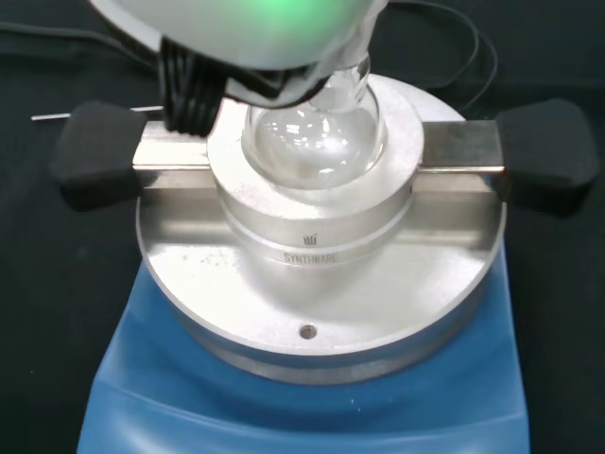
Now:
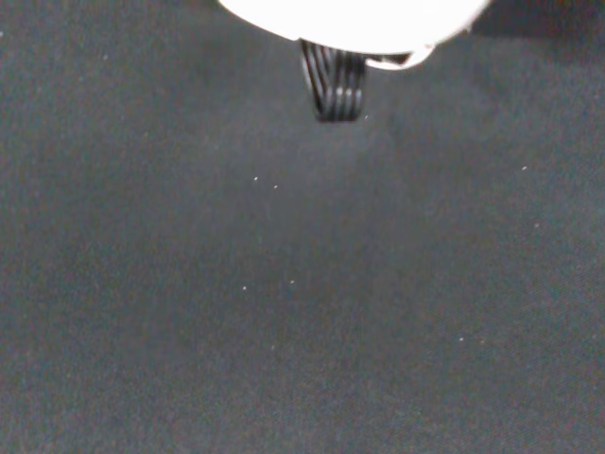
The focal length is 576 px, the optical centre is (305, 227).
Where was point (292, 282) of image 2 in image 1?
out of view
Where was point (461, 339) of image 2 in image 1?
out of view
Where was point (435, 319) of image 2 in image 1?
out of view
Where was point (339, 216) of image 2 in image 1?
out of view
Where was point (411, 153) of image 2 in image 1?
out of view
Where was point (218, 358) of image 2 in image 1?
out of view
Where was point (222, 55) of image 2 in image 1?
out of view
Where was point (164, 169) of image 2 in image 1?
out of view
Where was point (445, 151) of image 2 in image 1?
out of view
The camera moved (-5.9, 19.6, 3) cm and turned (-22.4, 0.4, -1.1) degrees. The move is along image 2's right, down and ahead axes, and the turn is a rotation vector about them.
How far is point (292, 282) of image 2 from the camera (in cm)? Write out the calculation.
Same point in image 1: out of view, so can't triangulate
Depth ≈ 19.1 cm
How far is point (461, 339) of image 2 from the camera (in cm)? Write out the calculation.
Same point in image 1: out of view, so can't triangulate
Depth ≈ 18.6 cm
